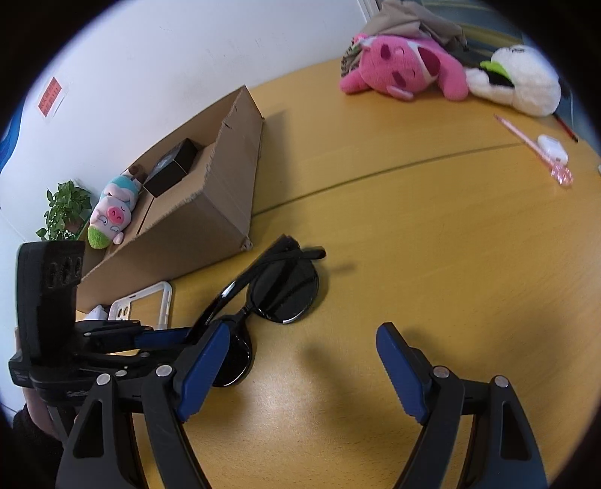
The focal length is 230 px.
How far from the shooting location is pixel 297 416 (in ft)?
0.41

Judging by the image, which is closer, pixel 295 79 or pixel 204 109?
pixel 204 109

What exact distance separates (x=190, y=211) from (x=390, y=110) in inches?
12.12

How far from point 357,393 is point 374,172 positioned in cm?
19.6

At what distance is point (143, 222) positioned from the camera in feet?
1.22

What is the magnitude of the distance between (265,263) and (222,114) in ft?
1.26

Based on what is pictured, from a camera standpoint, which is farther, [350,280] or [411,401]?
[350,280]

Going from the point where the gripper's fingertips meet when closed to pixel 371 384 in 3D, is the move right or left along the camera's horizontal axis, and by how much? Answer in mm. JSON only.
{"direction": "right", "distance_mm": 41}

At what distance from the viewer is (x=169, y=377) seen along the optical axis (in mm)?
66

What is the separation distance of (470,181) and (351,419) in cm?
22.0

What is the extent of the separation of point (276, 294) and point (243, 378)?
70 millimetres

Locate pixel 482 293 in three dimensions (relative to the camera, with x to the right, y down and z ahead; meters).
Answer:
(0.121, 0.022, 0.120)

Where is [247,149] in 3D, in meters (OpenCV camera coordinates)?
(-0.072, -0.147, 0.276)

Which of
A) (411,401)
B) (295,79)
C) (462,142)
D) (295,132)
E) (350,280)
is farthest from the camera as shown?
(295,79)

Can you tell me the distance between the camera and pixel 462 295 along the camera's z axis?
0.13 m

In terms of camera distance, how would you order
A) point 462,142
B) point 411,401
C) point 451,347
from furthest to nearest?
point 462,142 → point 451,347 → point 411,401

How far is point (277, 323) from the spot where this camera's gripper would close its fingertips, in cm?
4.4

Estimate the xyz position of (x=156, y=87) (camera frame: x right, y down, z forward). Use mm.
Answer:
(-599, -712, 602)

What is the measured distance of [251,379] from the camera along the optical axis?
0.15 m

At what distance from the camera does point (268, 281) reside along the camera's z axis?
182 mm

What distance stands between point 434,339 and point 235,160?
24.5 cm

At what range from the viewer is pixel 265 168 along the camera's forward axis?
28.9 centimetres

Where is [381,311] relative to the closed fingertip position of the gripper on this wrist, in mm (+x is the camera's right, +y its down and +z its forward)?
(51, -3, 14)

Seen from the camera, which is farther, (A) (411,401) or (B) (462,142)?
(B) (462,142)

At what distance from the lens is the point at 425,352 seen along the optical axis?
11.9cm

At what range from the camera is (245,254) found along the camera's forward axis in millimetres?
217

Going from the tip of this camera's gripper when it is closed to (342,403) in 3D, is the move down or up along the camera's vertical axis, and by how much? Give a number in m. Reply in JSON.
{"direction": "down", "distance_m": 0.051}
